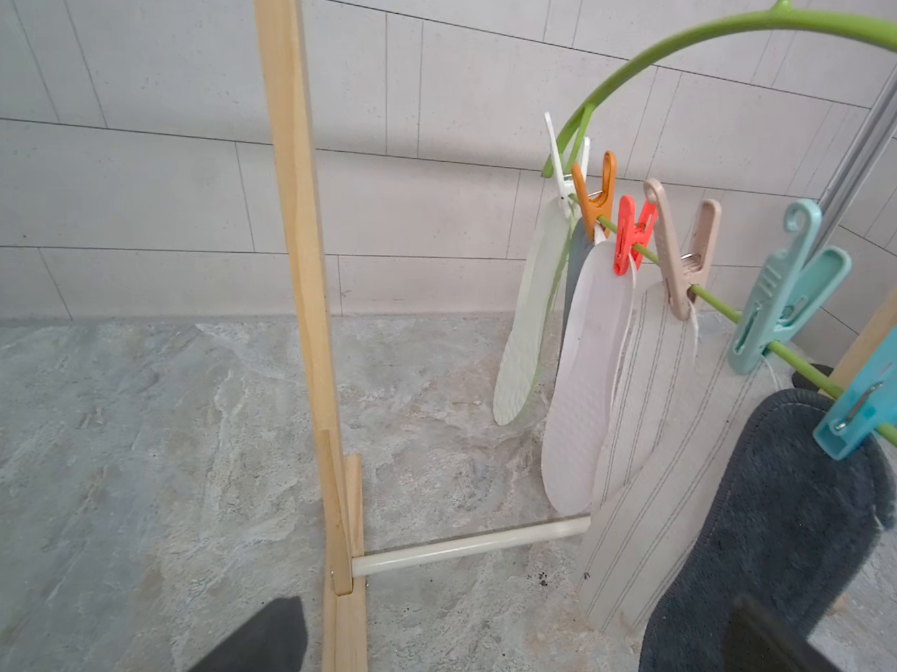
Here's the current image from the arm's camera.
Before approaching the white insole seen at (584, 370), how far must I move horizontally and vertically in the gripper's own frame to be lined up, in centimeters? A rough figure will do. 5 cm right and 7 cm down
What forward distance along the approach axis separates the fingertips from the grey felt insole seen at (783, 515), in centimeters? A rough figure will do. about 8 cm
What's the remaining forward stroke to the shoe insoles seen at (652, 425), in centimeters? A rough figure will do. about 17 cm
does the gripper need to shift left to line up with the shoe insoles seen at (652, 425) nope
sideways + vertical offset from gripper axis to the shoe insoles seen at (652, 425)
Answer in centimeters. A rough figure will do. 9 cm right and 7 cm down
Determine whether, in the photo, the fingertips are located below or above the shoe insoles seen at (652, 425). below
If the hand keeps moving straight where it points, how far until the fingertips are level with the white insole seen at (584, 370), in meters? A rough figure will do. about 0.24 m
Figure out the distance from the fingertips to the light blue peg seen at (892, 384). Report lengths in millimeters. about 147 mm
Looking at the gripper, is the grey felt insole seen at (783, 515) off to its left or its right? right
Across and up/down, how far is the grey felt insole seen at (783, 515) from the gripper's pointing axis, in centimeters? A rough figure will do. 11 cm right and 5 cm down
